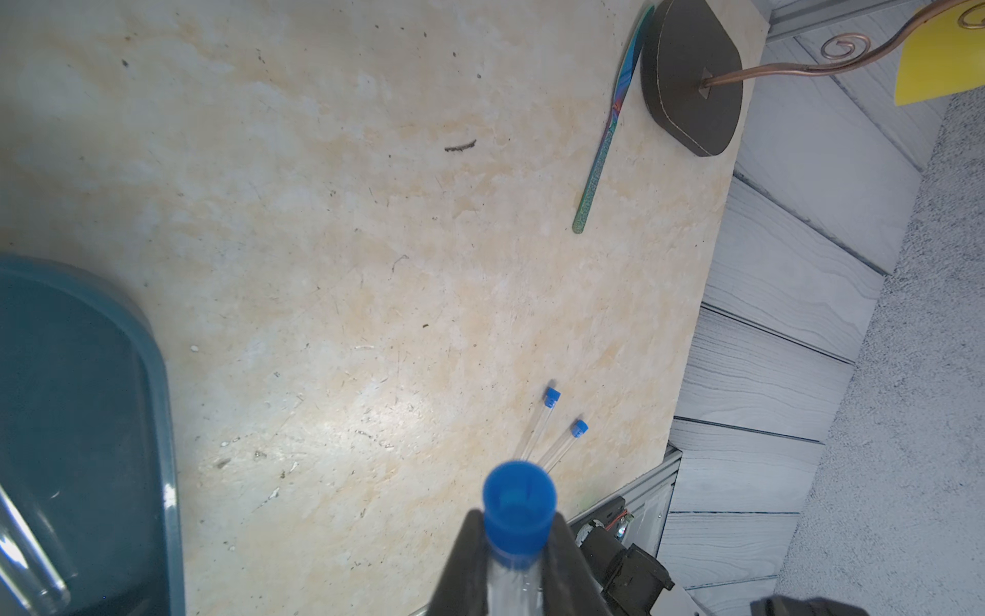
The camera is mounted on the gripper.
- Camera-relative depth: does the test tube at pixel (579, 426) move closer or farther to get to the blue cap at pixel (531, 516)? Return JSON.
- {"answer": "closer"}
- Is the blue cap at pixel (531, 516) thinner than 3 cm in width? Return JSON.
- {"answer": true}
